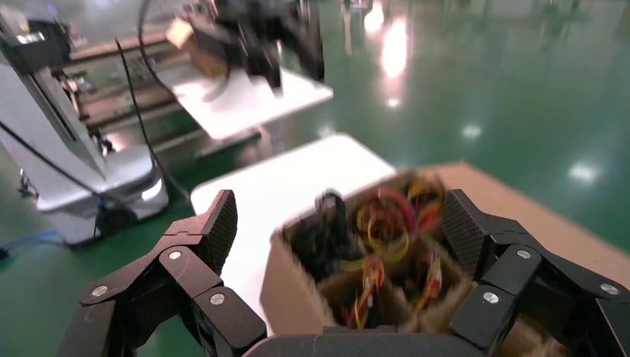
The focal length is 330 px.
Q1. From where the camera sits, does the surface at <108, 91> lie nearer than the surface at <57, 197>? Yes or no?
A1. No

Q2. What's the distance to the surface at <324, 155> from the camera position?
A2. Roughly 1.1 m from the viewpoint.

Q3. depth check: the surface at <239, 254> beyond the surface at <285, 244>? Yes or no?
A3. Yes

